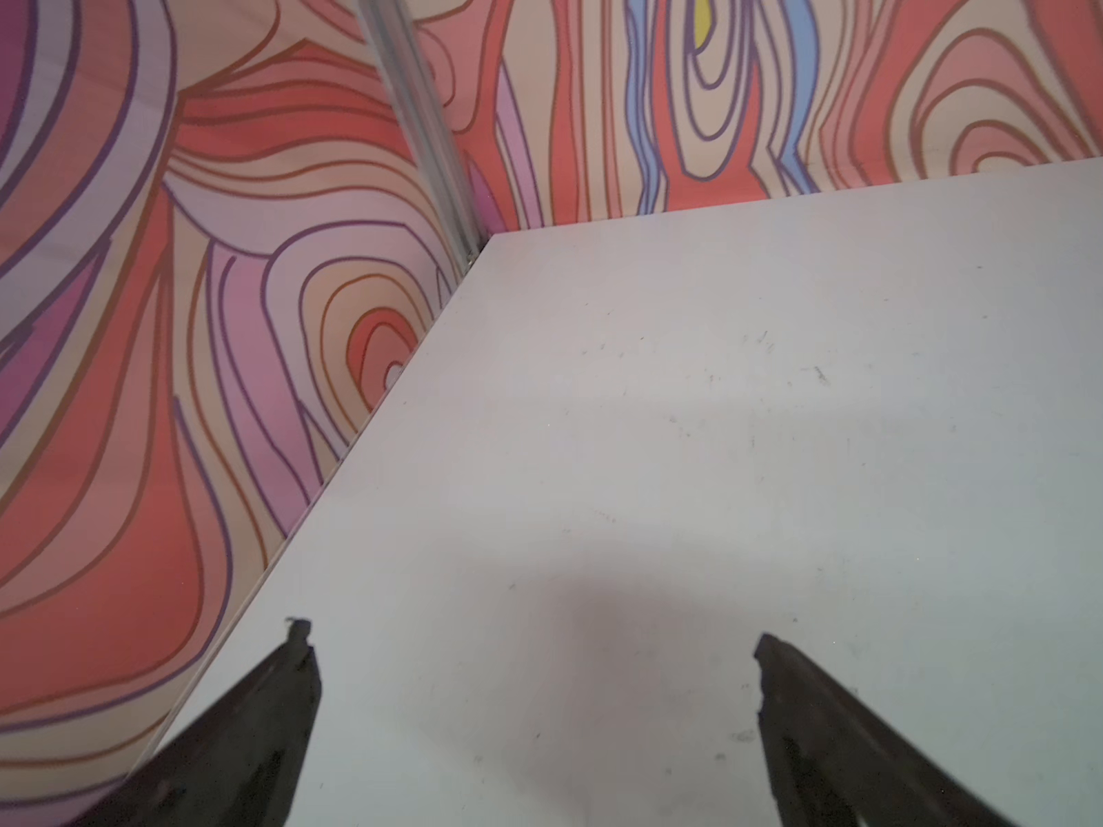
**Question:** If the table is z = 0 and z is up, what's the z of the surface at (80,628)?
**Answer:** 5.0 centimetres

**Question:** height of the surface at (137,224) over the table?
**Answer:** 16.8 centimetres

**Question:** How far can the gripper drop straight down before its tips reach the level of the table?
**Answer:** 11.4 centimetres

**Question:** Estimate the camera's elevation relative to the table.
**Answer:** 21.2 centimetres

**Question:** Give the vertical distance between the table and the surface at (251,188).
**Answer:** 15.2 centimetres

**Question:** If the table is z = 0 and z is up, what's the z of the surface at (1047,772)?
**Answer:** 0.0 centimetres

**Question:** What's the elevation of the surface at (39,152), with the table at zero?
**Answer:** 21.0 centimetres

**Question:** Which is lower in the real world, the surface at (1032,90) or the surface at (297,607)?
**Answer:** The surface at (297,607)

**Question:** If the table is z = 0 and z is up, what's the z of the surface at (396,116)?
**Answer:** 13.2 centimetres

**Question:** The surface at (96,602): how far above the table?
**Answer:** 5.2 centimetres

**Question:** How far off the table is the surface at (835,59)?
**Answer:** 8.2 centimetres

